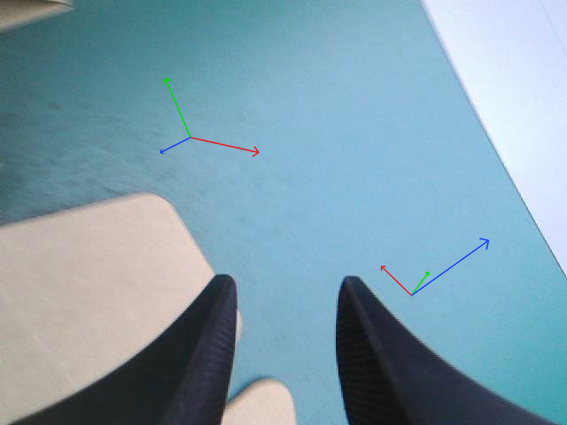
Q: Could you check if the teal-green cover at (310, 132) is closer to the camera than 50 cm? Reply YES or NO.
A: YES.
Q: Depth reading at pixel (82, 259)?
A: ~25.5 cm.
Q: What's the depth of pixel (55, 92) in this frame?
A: ~25.6 cm.
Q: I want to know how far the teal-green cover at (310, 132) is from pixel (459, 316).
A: ~22.1 cm.
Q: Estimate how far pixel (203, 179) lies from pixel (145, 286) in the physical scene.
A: ~7.8 cm.
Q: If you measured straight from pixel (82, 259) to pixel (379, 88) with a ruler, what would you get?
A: ~26.2 cm.
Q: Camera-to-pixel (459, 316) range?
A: ~40.1 cm.
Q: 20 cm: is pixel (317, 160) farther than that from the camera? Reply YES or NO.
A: YES.
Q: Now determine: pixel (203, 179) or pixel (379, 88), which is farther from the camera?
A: Pixel (379, 88).
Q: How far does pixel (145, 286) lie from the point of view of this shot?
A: ~27.1 cm.
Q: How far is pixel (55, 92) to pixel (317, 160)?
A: ~18.3 cm.
